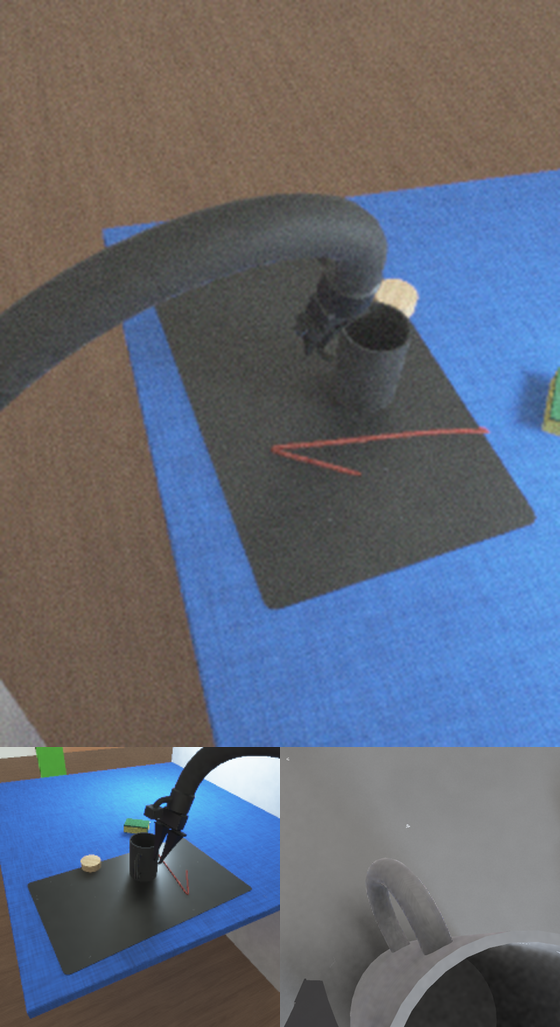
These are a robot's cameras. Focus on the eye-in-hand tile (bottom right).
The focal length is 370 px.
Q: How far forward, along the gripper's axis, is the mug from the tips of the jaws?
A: 8.3 cm
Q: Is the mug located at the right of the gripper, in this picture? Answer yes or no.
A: yes
